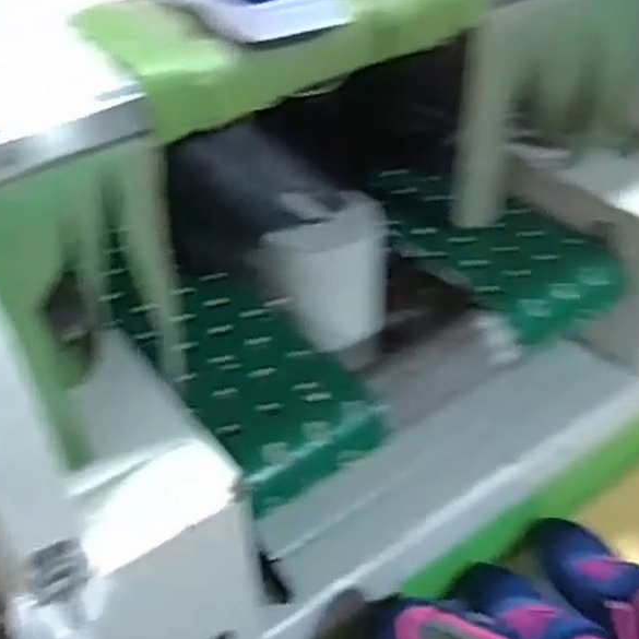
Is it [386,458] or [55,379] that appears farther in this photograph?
[386,458]

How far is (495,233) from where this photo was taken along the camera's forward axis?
2.597 feet

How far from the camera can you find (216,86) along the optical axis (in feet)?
1.694

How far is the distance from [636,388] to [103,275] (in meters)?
0.524

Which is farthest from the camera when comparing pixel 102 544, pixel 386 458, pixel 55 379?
pixel 386 458

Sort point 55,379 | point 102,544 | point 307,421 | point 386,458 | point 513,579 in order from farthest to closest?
point 513,579 → point 386,458 → point 307,421 → point 55,379 → point 102,544

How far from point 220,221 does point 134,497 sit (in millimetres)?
406

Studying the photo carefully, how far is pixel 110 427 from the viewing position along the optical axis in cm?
55.6

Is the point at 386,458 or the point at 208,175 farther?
the point at 208,175

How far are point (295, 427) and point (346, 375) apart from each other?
6.4 cm

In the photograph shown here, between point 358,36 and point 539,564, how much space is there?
0.507 meters

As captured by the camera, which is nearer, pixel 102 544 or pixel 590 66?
pixel 102 544

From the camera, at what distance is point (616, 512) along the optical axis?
2.881 feet

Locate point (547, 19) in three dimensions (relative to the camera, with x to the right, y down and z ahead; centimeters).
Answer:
(18.8, -24.9, 71.0)

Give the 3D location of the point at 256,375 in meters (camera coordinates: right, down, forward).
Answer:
(-0.051, 0.044, 0.670)

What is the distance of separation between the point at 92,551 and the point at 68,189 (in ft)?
0.705

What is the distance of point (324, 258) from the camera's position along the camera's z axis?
72.2 cm

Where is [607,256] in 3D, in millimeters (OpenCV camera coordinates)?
(251, -56, 764)

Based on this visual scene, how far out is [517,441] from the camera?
0.781m

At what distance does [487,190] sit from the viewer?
0.782 m

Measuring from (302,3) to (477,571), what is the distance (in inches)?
20.70

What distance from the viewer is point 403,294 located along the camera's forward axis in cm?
84.3

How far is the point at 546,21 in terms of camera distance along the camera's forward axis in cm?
71.2
